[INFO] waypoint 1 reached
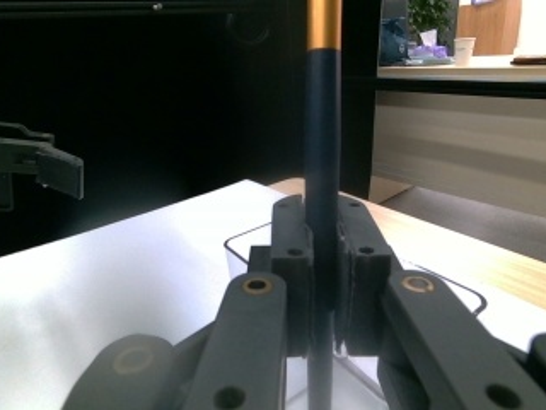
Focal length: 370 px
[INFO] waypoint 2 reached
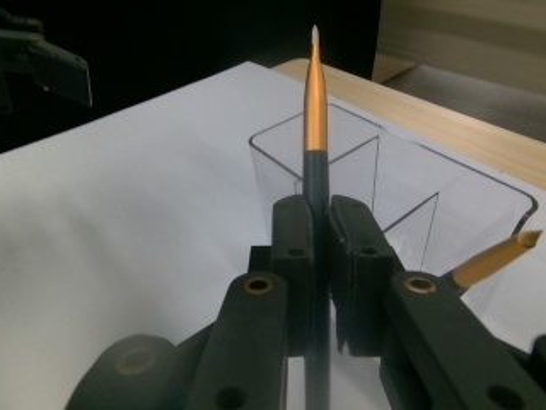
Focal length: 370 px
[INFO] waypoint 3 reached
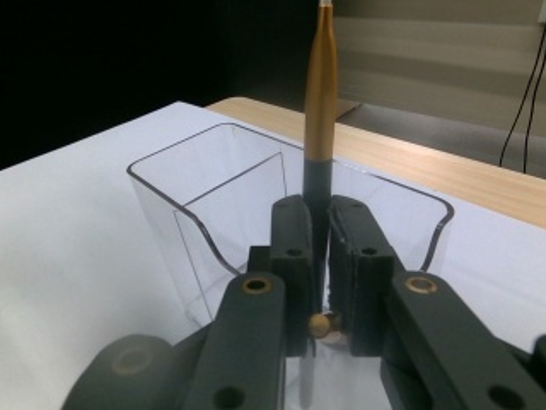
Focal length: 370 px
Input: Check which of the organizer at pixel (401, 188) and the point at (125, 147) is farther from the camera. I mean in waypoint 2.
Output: point at (125, 147)
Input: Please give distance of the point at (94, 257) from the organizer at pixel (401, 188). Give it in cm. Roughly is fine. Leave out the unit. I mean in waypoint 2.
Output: 23
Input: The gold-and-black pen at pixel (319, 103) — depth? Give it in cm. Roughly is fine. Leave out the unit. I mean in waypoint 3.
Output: 9
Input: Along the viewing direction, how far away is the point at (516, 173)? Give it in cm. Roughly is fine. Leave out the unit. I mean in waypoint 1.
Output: 126
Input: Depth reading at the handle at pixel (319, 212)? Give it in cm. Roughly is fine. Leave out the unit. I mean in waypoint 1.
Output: 7
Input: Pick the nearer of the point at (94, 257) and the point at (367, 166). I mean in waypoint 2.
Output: point at (367, 166)
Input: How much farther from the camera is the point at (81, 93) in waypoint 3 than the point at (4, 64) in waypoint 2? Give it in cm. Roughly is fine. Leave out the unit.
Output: 54
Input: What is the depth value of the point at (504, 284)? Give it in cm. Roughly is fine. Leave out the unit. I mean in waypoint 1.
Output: 33
